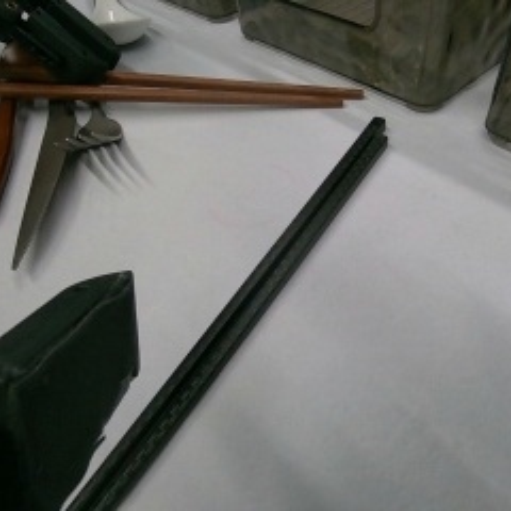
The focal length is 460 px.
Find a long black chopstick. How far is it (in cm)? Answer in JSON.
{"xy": [126, 463], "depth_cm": 12.8}
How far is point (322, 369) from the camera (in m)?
0.143
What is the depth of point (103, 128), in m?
0.237
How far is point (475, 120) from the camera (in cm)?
21.7
